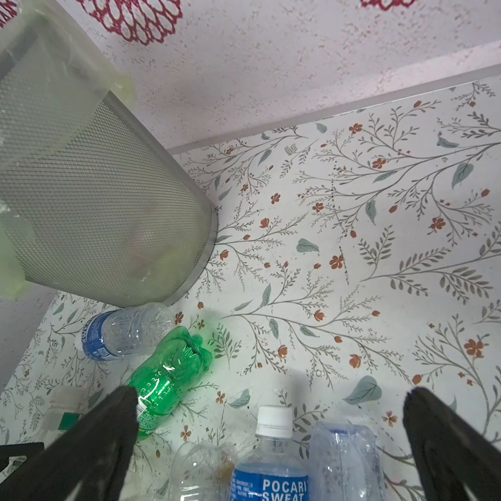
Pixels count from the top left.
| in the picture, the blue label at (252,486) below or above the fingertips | below |
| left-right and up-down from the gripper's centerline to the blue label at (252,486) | left by 16 mm and down by 151 mm |
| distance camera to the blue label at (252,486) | 205 mm |
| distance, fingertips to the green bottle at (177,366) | 251 mm |
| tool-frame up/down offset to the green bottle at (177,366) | down by 162 mm |
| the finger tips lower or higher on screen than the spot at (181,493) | higher |
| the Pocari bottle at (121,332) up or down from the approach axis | down |
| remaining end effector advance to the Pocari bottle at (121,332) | 211 mm |
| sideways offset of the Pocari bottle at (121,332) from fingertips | left by 196 mm |
